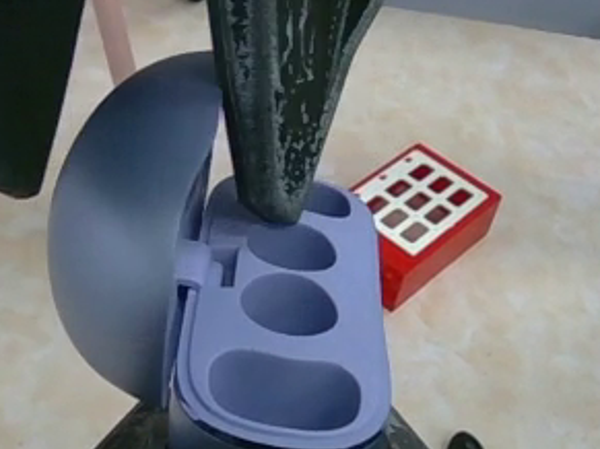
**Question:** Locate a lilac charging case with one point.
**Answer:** (x=275, y=357)

